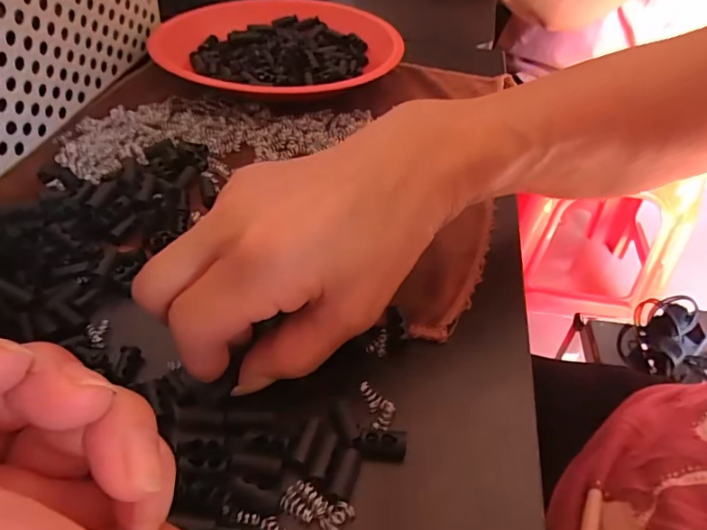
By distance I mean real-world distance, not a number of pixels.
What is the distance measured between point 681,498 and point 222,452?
23.7 cm

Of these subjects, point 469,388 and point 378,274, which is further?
point 469,388

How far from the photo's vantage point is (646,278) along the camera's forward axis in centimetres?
105.2

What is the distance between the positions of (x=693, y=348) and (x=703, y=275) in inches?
35.83

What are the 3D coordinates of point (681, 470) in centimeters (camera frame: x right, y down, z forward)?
(18.0, 11.3, 27.6)

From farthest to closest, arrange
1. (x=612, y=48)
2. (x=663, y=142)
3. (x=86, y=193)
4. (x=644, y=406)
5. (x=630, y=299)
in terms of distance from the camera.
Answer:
(x=630, y=299), (x=612, y=48), (x=644, y=406), (x=86, y=193), (x=663, y=142)

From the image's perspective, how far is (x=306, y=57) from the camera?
395 mm

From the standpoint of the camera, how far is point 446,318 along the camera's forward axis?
0.246 meters

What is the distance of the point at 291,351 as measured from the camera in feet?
0.653

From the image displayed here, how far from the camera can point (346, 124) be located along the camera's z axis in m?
0.363

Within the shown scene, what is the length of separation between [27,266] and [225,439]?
0.133 meters

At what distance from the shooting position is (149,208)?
28.7 cm

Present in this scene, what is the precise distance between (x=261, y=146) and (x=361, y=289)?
0.189 m

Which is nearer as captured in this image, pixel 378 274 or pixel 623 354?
pixel 378 274

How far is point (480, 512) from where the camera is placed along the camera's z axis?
0.308 meters

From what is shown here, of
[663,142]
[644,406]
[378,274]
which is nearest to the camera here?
[378,274]

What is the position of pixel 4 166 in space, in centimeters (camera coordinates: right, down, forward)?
(-21.4, -6.1, 31.5)

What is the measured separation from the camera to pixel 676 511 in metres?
0.257

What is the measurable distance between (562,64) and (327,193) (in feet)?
2.334

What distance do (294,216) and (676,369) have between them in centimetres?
72.3

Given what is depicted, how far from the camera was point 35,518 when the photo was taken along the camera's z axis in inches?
3.76

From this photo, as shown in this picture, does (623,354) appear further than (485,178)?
Yes

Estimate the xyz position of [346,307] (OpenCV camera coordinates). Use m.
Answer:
(-0.002, 0.016, 0.190)
